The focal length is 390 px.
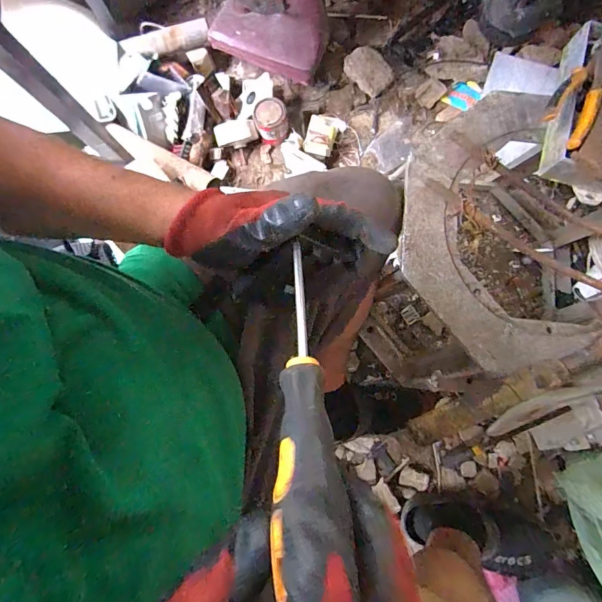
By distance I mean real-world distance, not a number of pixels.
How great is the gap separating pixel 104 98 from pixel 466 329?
817 mm

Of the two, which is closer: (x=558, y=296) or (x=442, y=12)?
(x=558, y=296)

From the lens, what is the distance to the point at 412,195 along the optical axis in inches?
19.68

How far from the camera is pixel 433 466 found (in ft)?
2.663

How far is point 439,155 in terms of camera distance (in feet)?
1.665

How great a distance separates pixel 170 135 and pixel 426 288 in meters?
0.649

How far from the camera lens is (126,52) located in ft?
2.626

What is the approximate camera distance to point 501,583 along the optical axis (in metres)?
0.741

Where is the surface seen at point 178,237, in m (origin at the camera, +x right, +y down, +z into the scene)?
(-0.088, -0.048, 0.285)

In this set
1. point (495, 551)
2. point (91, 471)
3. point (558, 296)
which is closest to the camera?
point (91, 471)

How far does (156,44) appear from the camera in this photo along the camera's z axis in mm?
815

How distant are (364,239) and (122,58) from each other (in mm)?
824

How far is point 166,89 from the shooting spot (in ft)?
2.669

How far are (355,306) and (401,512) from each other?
1.572 feet

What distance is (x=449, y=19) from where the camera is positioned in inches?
35.26

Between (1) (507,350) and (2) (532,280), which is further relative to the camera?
(2) (532,280)

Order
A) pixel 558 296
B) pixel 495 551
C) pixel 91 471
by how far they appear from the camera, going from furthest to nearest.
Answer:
pixel 558 296 > pixel 495 551 > pixel 91 471

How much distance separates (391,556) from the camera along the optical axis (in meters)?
0.158

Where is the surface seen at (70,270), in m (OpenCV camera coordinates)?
(-0.166, -0.024, 0.292)

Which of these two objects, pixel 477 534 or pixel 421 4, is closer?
pixel 477 534

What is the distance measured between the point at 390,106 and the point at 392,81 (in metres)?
0.060

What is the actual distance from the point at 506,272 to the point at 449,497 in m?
0.481

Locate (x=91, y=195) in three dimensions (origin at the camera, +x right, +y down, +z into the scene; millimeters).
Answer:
(-158, -83, 300)
